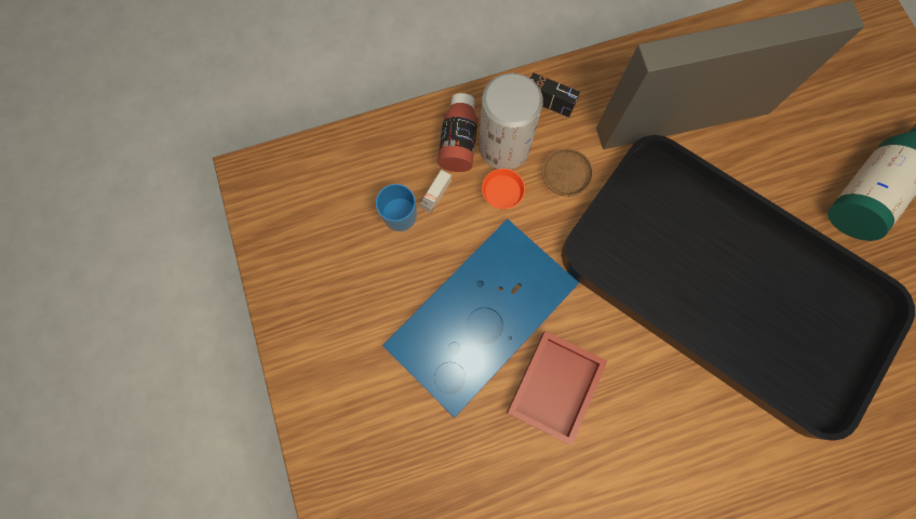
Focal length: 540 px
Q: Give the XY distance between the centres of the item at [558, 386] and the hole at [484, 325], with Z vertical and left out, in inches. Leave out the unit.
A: 4.2
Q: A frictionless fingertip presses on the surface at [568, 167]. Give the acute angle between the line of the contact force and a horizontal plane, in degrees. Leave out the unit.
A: 90
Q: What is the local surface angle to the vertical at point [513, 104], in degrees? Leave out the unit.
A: 90
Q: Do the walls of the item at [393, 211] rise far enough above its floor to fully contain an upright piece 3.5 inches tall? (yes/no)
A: no
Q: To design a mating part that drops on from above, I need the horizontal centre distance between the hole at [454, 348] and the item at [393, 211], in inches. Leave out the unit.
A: 7.1
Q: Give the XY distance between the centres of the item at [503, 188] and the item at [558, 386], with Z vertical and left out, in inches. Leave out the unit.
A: 9.7
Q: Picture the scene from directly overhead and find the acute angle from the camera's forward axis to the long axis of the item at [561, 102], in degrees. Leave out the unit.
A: 64
